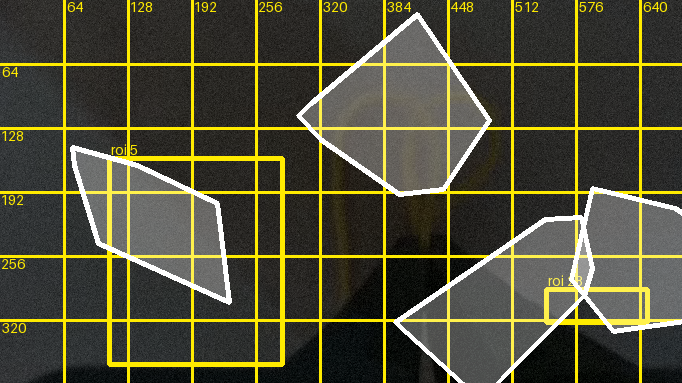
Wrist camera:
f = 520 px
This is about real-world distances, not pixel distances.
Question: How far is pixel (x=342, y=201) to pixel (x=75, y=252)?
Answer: Approx. 2.0 inches

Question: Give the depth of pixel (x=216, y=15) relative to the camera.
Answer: Approx. 3.4 inches

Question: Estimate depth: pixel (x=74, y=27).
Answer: Approx. 3.5 inches

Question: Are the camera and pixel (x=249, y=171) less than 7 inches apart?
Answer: Yes

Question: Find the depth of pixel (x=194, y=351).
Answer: Approx. 4.1 inches

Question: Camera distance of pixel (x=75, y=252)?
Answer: Approx. 3.9 inches

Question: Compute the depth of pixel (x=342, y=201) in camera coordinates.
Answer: Approx. 3.7 inches

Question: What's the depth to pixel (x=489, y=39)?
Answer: Approx. 3.4 inches

